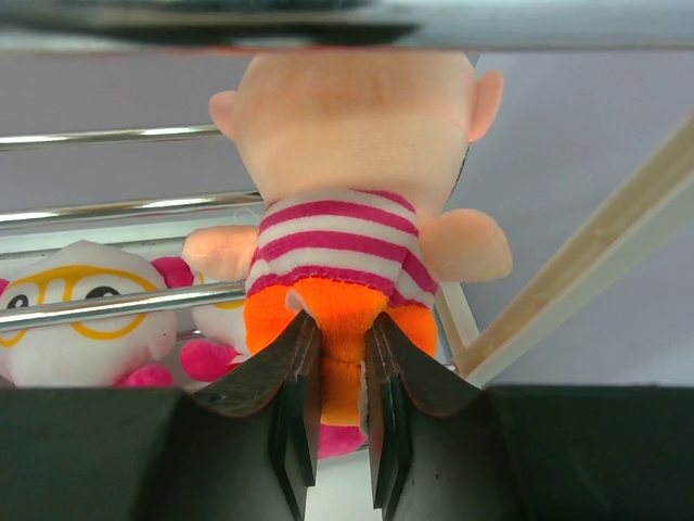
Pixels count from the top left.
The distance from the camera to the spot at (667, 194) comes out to 89 millimeters.
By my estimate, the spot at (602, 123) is 261 millimeters from the camera.
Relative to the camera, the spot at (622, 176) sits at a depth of 251 millimeters.
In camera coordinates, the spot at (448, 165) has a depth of 152 millimeters.
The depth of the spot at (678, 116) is 216 millimeters.
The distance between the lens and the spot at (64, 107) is 323 millimeters.
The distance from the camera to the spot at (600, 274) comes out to 114 millimeters.
